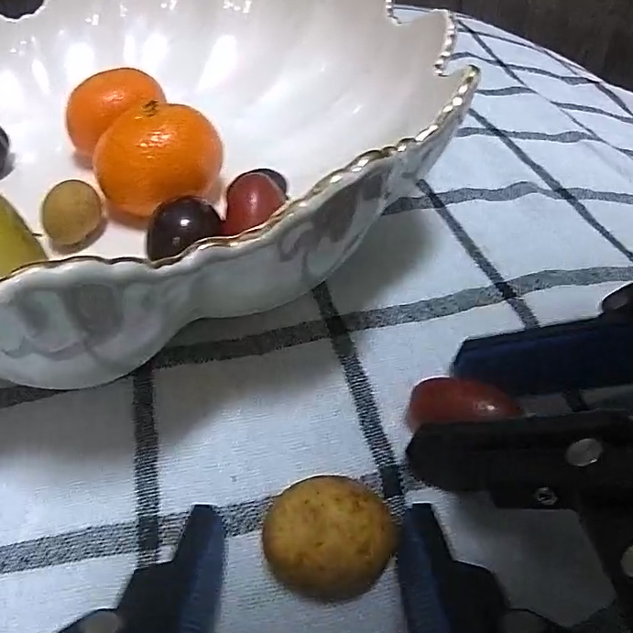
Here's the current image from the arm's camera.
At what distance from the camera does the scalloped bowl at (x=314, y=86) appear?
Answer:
About 9.1 in from the camera.
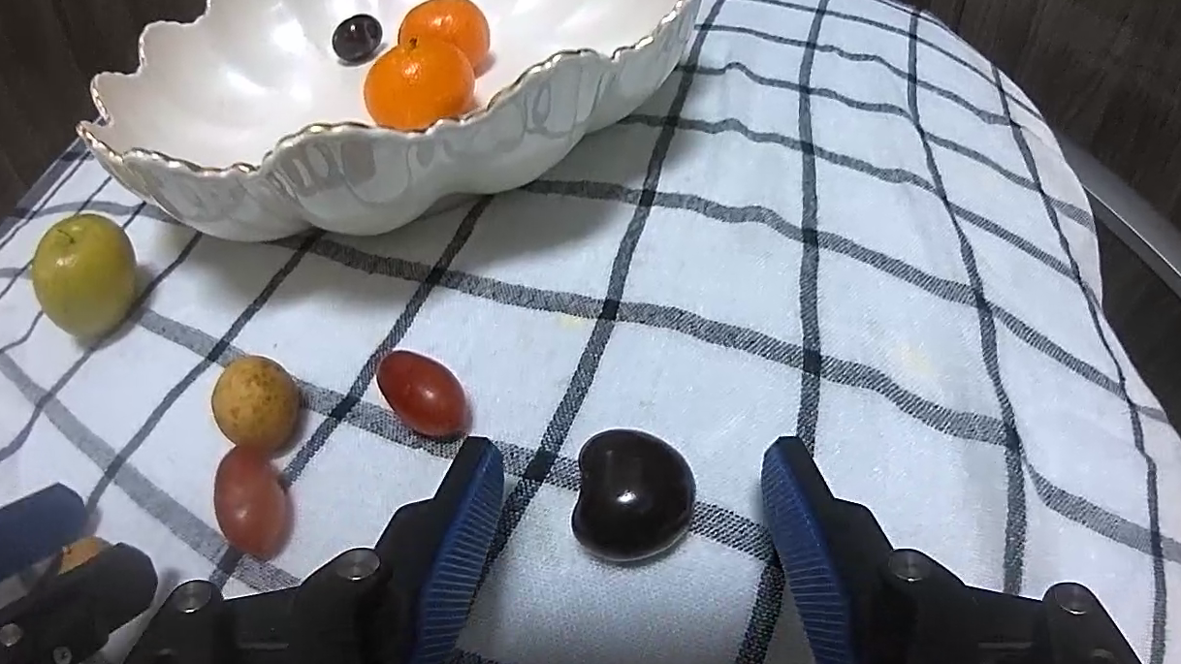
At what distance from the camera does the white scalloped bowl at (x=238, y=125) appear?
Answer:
About 9.6 in from the camera.
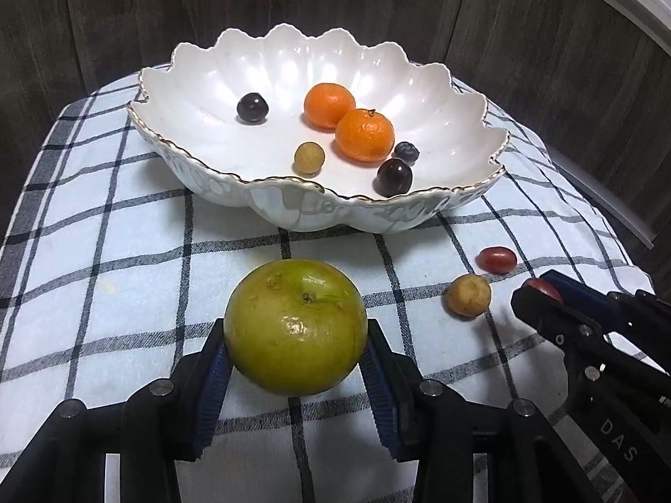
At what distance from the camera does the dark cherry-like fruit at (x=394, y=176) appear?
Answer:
About 8.3 in from the camera.
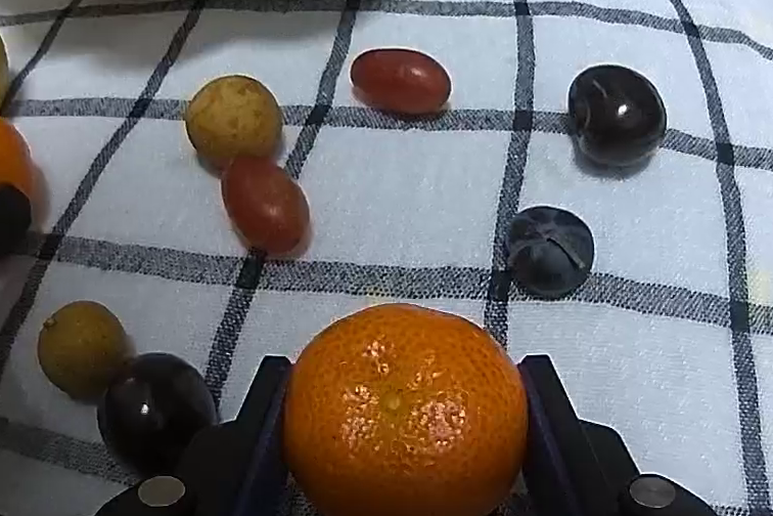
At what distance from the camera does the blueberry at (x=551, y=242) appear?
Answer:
About 5.6 in from the camera.
